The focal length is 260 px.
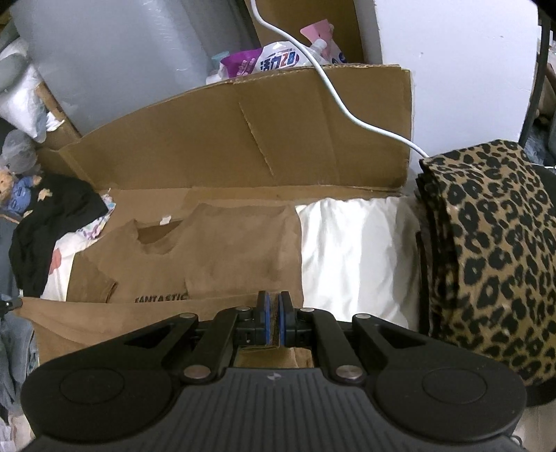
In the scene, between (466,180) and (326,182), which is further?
(326,182)

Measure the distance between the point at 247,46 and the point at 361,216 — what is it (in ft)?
1.708

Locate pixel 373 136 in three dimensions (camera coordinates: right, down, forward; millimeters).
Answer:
(138, -141, 328)

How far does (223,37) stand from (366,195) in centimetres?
45.8

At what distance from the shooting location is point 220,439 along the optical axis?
0.036 m

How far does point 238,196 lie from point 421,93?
1.232 feet

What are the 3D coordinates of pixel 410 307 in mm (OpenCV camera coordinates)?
(165, 86, 277)

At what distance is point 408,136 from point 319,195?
0.186 metres

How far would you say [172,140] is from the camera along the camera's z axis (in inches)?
18.04

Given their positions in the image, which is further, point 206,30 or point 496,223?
point 206,30

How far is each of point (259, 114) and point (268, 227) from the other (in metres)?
0.172

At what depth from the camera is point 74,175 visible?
63.4 centimetres

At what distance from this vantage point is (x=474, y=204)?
0.190 m

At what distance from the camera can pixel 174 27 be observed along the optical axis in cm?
32.6

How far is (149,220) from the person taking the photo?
0.554m

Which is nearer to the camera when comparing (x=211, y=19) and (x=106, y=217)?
(x=211, y=19)

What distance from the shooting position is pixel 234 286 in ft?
1.174

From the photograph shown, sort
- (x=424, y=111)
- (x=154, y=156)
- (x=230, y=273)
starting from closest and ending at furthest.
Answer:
(x=424, y=111) → (x=230, y=273) → (x=154, y=156)

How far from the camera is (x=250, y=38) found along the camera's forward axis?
1.704 ft

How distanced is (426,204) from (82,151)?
80.4cm

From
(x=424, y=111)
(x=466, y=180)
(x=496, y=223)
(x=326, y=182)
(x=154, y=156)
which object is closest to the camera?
(x=496, y=223)

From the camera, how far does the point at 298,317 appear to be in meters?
0.105

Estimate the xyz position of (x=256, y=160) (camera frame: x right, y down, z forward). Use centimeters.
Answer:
(-3.3, -13.4, 44.3)
